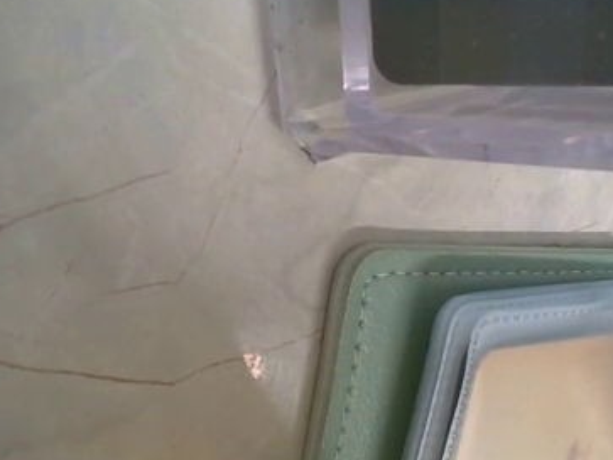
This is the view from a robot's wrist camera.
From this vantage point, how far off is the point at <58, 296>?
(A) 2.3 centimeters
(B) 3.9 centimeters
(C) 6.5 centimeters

C

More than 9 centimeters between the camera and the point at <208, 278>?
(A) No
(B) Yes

A

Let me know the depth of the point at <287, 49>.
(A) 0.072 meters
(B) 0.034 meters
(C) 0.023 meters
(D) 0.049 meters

A

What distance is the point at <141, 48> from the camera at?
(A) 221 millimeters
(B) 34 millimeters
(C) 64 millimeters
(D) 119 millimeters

C

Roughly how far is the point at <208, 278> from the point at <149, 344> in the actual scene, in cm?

1.0 centimeters

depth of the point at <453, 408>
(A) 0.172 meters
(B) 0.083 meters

B

